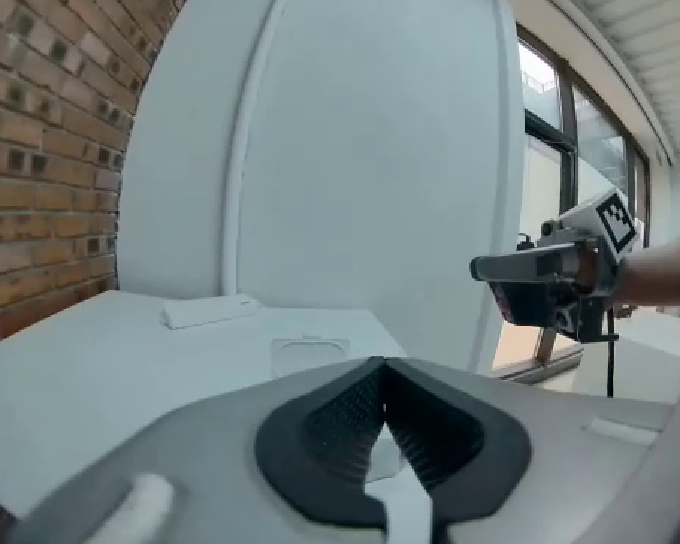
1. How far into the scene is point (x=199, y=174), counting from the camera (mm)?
567
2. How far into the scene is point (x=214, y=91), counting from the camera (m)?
0.517
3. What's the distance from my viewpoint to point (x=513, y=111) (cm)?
58.7
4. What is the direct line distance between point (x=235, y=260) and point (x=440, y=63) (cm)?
94.6
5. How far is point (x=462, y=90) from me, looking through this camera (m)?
0.580
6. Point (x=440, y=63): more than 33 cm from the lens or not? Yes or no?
Yes
